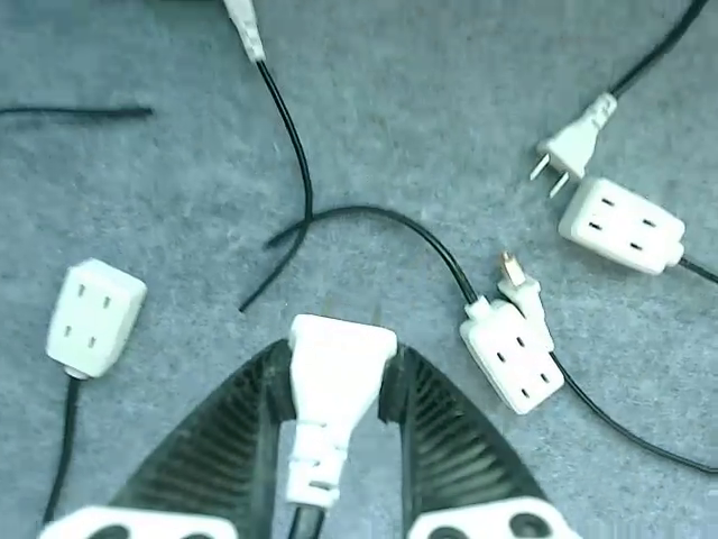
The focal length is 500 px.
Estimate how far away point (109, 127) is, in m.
0.241
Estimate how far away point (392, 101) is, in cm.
23.9
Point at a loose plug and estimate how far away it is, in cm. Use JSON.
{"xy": [573, 144], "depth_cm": 23.3}
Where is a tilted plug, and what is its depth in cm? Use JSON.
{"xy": [517, 289], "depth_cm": 23.5}
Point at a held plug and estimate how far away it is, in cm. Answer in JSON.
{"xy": [332, 387], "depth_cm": 11.4}
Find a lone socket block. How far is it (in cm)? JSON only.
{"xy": [94, 317], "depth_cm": 23.3}
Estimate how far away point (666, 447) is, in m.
0.263
